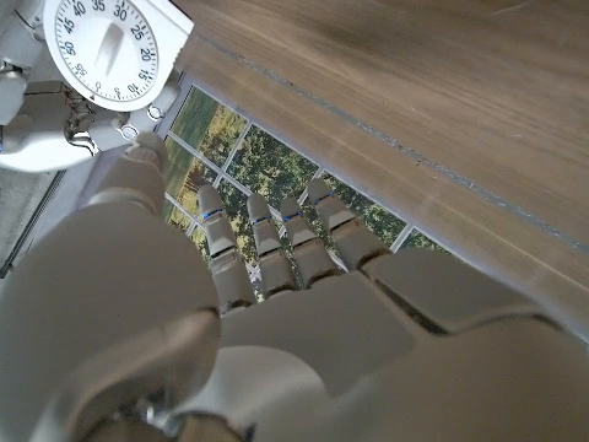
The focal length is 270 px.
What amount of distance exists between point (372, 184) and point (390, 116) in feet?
0.87

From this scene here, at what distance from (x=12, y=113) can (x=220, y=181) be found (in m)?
0.46

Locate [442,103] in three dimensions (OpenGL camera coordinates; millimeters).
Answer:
(99, 74, -211)

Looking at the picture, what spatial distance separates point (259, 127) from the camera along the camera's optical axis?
634mm

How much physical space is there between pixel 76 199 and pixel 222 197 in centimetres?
50.7

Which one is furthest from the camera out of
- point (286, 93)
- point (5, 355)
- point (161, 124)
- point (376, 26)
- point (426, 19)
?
point (161, 124)

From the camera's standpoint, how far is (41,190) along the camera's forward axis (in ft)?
2.57

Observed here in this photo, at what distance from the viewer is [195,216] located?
65.8cm

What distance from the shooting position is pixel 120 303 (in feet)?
0.14

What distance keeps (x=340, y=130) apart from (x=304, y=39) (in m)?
0.15

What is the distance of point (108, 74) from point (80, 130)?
78 millimetres

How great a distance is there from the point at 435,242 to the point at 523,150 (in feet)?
1.21

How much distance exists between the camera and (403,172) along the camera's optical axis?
376 mm

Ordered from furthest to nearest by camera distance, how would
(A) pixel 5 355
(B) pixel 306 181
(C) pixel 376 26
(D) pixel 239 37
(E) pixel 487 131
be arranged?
(B) pixel 306 181 > (D) pixel 239 37 > (E) pixel 487 131 > (C) pixel 376 26 > (A) pixel 5 355

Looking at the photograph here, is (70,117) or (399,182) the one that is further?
(399,182)

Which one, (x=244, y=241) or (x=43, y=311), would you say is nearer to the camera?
(x=43, y=311)

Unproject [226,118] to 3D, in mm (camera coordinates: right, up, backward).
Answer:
(-169, 230, -653)

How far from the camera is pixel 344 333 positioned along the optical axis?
6.1 centimetres

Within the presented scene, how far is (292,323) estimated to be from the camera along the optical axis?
0.06 m

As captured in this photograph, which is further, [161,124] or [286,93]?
[161,124]

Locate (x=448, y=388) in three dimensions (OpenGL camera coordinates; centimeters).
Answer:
(2.6, -2.7, -5.2)

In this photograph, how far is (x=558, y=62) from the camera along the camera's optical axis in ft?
0.46

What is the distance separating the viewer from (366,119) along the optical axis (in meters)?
0.31
